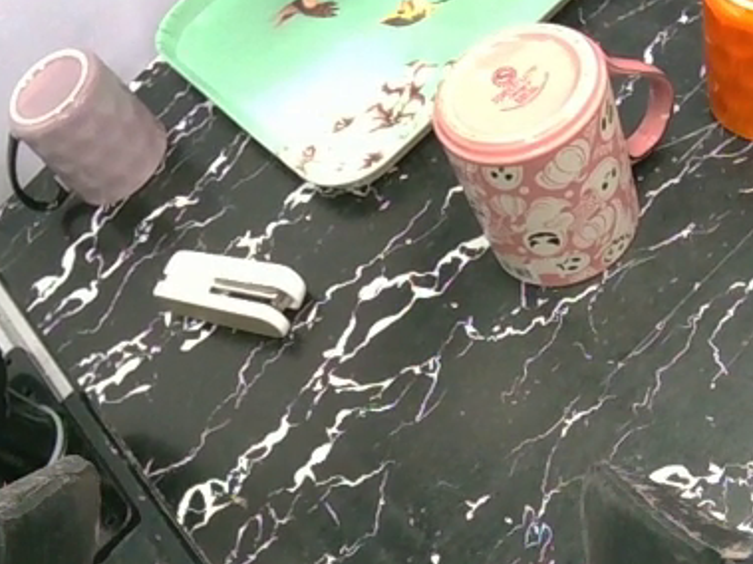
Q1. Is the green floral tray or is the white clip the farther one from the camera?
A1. My answer is the green floral tray.

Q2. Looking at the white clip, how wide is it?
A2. 4.4 cm, roughly.

